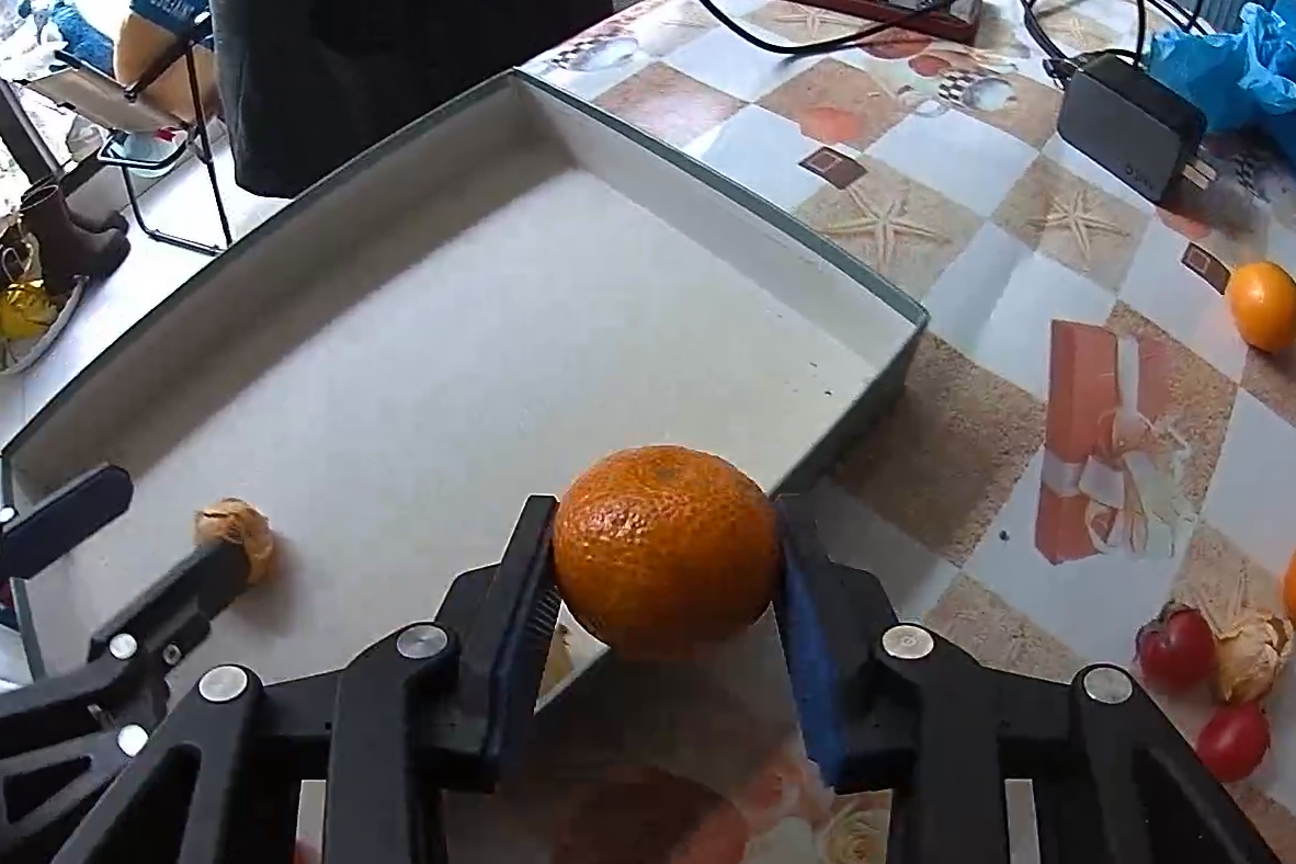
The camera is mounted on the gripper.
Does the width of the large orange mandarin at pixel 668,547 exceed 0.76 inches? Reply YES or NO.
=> YES
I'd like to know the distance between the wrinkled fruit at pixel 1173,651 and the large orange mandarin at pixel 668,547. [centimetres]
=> Around 14.6 centimetres.
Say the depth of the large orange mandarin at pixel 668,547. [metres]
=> Estimated at 0.095 metres.
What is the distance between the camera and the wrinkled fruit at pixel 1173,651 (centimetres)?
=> 12.6 centimetres from the camera.
